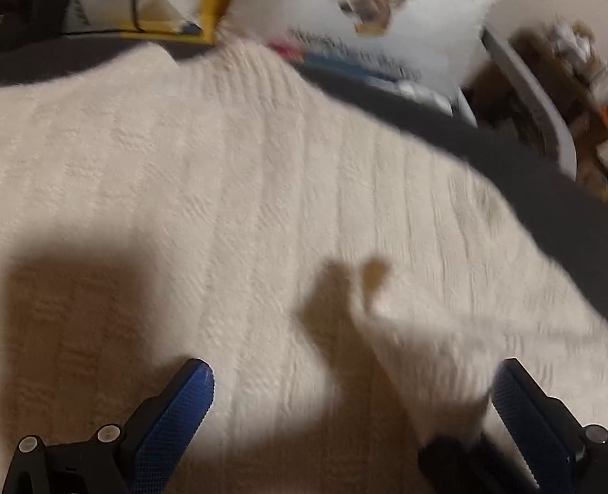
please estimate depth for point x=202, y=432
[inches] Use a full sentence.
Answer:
Point x=202, y=432 lies at roughly 4.0in from the camera.
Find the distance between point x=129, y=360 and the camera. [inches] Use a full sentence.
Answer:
From the lens, point x=129, y=360 is about 4.2in away.
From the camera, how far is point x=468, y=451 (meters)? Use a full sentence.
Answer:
Measured from the camera, point x=468, y=451 is 0.079m away.
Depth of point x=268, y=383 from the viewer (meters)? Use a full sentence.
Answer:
Point x=268, y=383 sits 0.116m from the camera.
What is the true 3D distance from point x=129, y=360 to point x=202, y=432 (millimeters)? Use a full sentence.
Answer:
Going straight from point x=129, y=360 to point x=202, y=432 covers 37mm.
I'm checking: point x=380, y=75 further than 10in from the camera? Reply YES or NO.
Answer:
YES.
